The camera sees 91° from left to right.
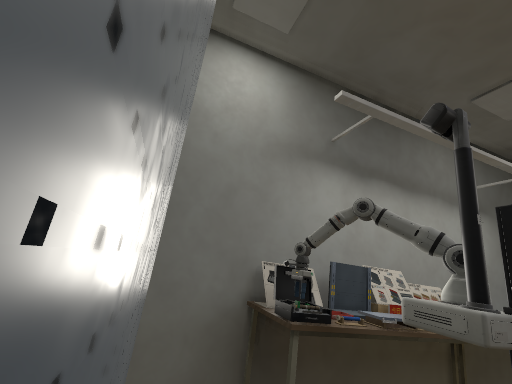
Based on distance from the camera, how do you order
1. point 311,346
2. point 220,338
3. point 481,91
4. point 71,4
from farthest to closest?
1. point 481,91
2. point 311,346
3. point 220,338
4. point 71,4

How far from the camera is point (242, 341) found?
161.1 cm

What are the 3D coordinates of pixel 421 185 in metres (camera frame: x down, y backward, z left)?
(-0.066, -2.569, -1.692)

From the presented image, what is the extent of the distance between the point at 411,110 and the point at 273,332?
8.417 feet

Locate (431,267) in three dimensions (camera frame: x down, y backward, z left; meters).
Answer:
(0.711, -2.367, -1.653)

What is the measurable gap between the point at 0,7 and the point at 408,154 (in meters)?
3.061

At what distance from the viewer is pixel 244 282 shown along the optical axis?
169.7 cm

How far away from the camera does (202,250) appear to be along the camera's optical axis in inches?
64.70

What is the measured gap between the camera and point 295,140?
2.112 metres

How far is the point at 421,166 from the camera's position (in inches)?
103.72

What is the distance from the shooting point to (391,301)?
186.8 cm

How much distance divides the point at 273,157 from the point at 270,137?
0.170 metres

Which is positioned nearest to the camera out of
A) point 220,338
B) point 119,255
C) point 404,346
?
point 119,255

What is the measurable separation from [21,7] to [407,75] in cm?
279.8

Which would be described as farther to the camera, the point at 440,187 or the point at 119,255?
the point at 440,187

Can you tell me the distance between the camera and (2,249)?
0.020 metres

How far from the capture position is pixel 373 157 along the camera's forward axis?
94.69 inches

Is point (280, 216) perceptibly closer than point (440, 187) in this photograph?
Yes

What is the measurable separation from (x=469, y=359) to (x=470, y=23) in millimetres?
2784

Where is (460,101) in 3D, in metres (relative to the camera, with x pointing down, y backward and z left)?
(-0.882, -2.448, -1.993)

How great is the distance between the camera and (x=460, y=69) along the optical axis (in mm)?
2102

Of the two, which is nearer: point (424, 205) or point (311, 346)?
point (311, 346)

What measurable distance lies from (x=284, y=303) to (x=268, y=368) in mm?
705
